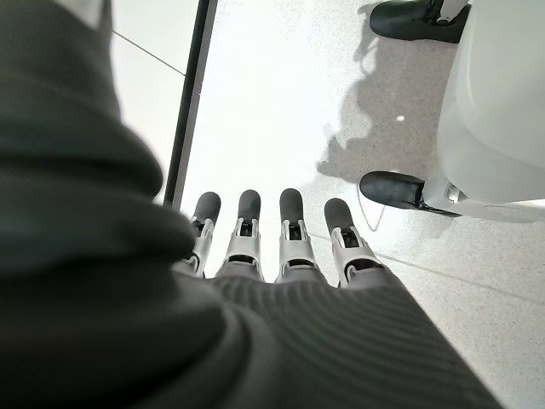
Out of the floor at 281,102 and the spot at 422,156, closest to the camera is the spot at 422,156.
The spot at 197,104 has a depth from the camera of 62 centimetres.
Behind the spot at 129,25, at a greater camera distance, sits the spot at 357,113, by 11 centimetres.
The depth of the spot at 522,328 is 46 centimetres.
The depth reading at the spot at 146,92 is 49 centimetres.
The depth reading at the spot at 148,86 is 49 centimetres.
